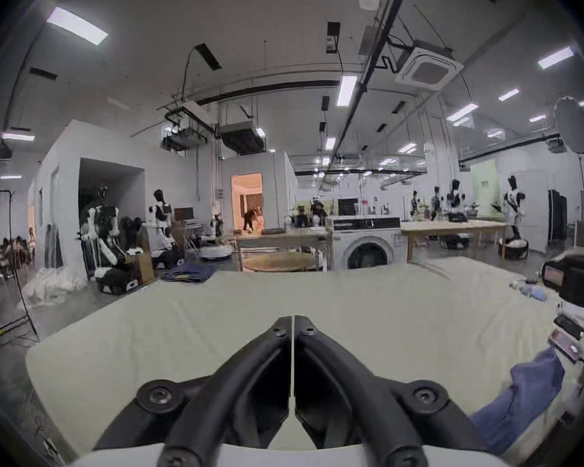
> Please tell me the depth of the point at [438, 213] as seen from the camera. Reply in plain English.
The camera sees the point at [438, 213] at a depth of 4.36 metres.
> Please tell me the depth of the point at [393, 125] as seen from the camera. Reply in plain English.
The camera sees the point at [393, 125] at a depth of 7.58 metres.
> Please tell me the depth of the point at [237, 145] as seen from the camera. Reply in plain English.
The camera sees the point at [237, 145] at a depth of 5.32 metres.
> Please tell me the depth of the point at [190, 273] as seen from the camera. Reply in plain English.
The camera sees the point at [190, 273] at a depth of 0.92 metres.
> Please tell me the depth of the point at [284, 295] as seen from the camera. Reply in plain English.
The camera sees the point at [284, 295] at a depth of 0.75 metres.
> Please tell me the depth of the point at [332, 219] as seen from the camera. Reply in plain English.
The camera sees the point at [332, 219] at a depth of 1.47 metres.
